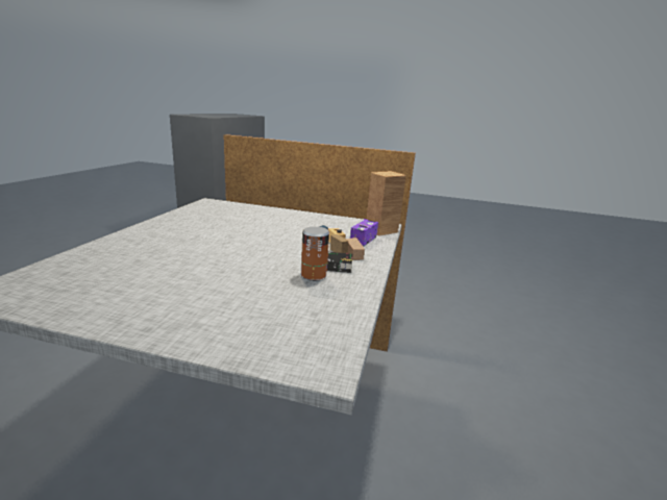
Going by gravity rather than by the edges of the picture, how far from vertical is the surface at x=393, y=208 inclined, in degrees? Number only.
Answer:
0
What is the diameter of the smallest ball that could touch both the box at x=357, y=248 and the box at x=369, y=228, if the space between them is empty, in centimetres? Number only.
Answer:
2.7
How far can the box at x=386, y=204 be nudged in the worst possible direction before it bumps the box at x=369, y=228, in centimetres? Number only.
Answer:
2.0
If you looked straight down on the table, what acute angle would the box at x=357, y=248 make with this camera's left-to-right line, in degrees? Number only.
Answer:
78
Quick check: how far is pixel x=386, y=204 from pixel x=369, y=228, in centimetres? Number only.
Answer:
12.4
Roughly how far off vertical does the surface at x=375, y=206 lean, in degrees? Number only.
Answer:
0
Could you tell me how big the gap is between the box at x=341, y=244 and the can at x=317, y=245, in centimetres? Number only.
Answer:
12.4
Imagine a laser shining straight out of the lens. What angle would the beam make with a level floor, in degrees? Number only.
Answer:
21
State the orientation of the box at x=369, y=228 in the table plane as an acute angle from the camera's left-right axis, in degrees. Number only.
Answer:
63
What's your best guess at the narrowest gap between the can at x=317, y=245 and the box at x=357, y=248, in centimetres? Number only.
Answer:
12.5
